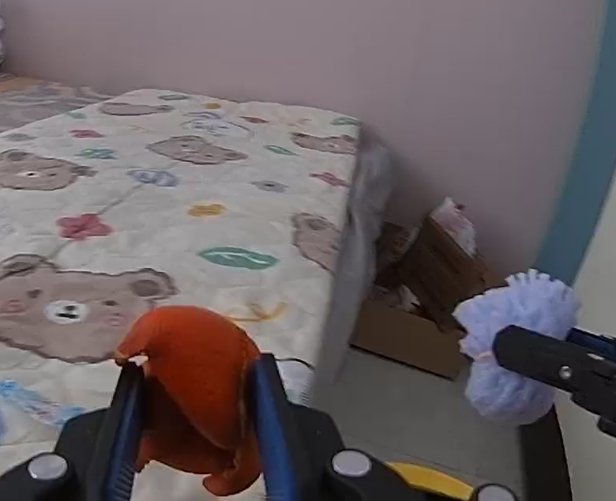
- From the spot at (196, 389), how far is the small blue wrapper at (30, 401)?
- Approximately 318 millimeters.
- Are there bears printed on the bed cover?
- Yes, the bed cover has bear faces printed on it.
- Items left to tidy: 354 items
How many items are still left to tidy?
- 354 items
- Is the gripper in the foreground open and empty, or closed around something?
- Closed around something
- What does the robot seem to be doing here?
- It seems to be picking up a soft orange item from the bed.
